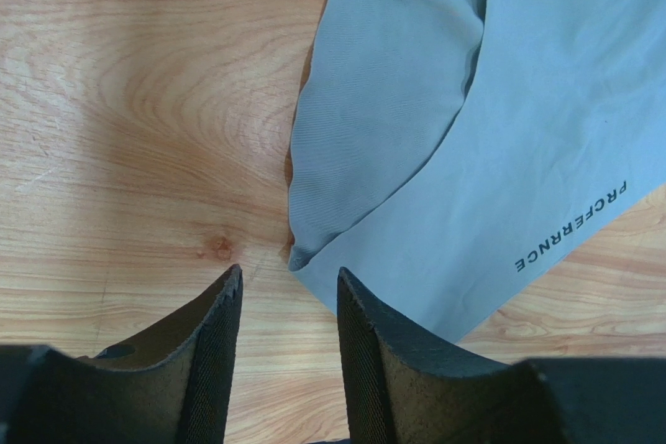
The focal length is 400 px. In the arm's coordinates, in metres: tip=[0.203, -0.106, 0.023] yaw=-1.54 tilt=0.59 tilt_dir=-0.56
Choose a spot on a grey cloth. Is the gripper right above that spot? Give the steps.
Grey cloth: pixel (302, 258)
Spot straight below the gripper: (273, 253)
Error right in the picture: about 0.013 m
Error up in the picture: about -0.004 m
Picture right, in the arm's axes = (cos(yaw), sin(yaw)) = (cos(-1.54), sin(-1.54)) = (0.031, -1.000)
Picture up, in the arm's axes = (-sin(yaw), cos(yaw)) = (1.000, 0.031)
Move = error right * picture right + error up * picture up = 0.013 * (0.031, -1.000) + (-0.004) * (1.000, 0.031) = (-0.004, -0.013) m
Target = tip + move = (0.203, -0.106) + (-0.004, -0.013) = (0.199, -0.119) m
Distance to move = sqrt((-0.004)^2 + (-0.013)^2) = 0.014 m
Lined up (within 0.02 m)? 0.014 < 0.02, so yes
